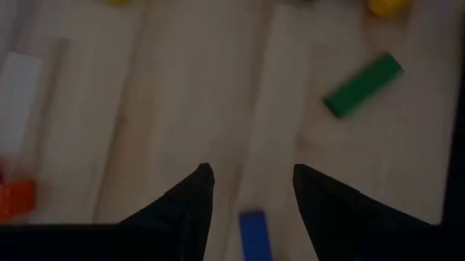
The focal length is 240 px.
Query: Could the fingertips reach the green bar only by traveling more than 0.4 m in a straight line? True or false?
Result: false
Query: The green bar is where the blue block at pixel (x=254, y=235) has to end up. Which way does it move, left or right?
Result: right
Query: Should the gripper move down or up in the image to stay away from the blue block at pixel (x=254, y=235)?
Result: up
